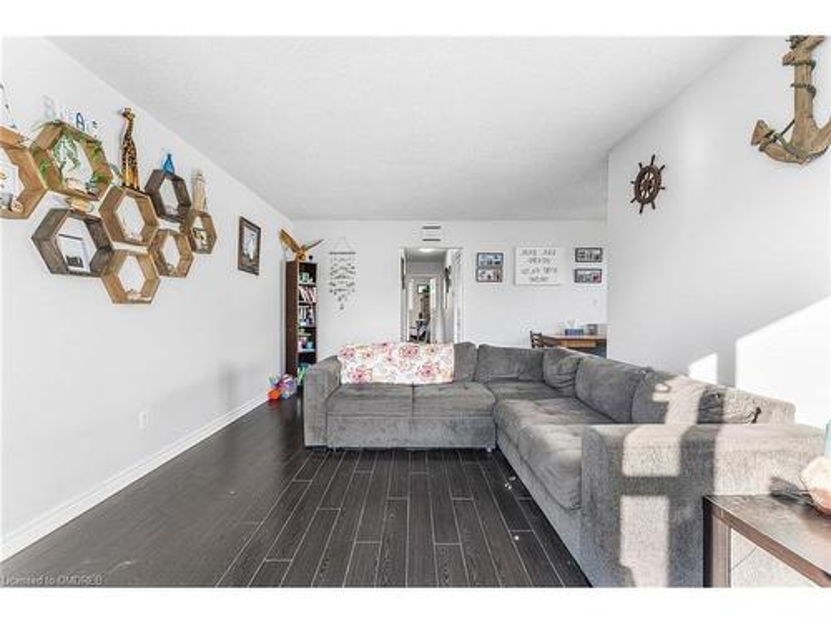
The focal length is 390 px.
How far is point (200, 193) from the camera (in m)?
3.289
